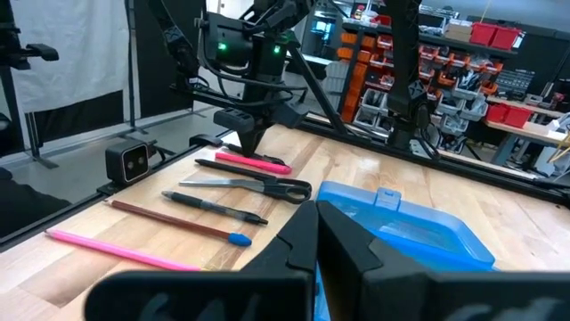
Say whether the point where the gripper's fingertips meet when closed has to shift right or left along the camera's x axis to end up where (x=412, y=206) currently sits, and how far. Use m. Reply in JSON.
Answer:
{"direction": "right", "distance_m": 0.186}

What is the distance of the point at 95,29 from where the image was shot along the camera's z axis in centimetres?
192.9

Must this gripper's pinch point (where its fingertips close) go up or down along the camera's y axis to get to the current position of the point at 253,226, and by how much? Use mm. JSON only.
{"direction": "down", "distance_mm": 60}

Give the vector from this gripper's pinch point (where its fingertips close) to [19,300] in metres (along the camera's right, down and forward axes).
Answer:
(-0.217, 0.089, 0.112)

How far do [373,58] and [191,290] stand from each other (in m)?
2.42

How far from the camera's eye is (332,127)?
0.73 m

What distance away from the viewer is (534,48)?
10.618ft

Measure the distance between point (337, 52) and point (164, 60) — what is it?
1525 millimetres

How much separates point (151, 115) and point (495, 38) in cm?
269.0

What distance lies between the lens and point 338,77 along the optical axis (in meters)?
2.47

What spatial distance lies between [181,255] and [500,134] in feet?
8.15

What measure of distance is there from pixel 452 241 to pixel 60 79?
2.31 meters

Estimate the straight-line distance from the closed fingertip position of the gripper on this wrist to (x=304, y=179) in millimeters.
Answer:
382

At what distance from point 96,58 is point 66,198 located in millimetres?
1041

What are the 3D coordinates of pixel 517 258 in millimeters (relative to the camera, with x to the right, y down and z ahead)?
(322, 134, 397)

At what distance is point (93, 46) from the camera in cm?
195.5

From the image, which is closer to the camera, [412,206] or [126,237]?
[126,237]

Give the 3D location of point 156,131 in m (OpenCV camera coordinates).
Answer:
(-1.149, -0.269, 2.531)

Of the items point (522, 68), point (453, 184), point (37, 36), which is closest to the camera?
point (453, 184)

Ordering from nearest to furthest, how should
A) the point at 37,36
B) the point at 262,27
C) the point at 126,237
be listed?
the point at 126,237 → the point at 262,27 → the point at 37,36

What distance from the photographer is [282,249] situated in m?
0.07

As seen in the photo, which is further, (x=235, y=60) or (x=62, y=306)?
(x=235, y=60)

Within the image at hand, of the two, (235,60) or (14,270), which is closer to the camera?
(14,270)

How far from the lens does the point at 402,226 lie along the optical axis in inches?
16.36

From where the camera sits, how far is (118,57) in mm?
2146

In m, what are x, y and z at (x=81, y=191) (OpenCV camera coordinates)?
(-1.162, 0.165, 1.618)

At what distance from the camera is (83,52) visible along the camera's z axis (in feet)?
6.25
